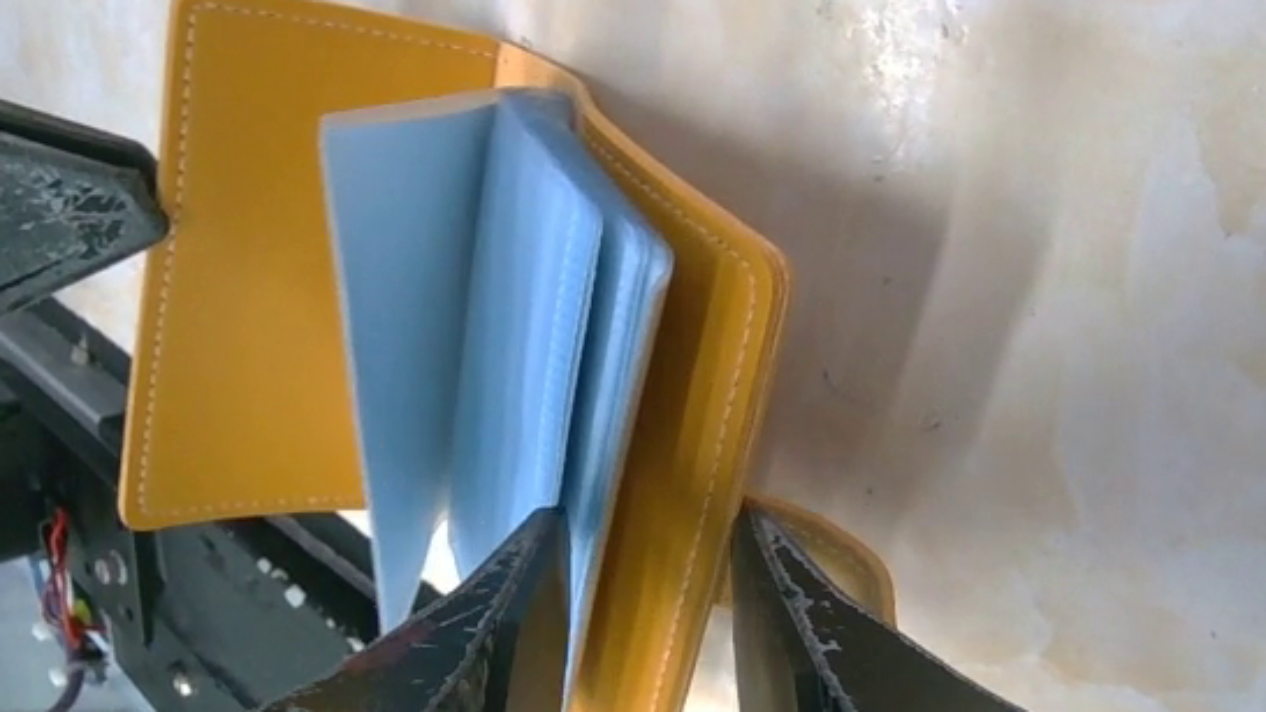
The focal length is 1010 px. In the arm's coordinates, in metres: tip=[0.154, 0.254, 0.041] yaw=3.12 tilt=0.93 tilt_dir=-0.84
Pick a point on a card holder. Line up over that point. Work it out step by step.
Card holder: at (251, 270)
Going straight down, the gripper lands at: (651, 528)
Gap right in the picture ≈ -0.080 m
Gap up in the picture ≈ 0.033 m
Picture right, in the arm's axes = (cos(yaw), sin(yaw)) = (cos(3.12), sin(3.12)) = (-1.000, 0.022)
Picture up, in the arm's axes = (-sin(yaw), cos(yaw)) = (-0.022, -1.000)
Move = gap right * picture right + gap up * picture up = -0.080 * (-1.000, 0.022) + 0.033 * (-0.022, -1.000) = (0.079, -0.035) m
Goal = tip + move = (0.154, 0.254) + (0.079, -0.035) = (0.233, 0.219) m
Length of the move = sqrt(0.079^2 + (-0.035)^2) = 0.086 m
Already lined up (within 0.02 m)? 0.086 >= 0.02, so no
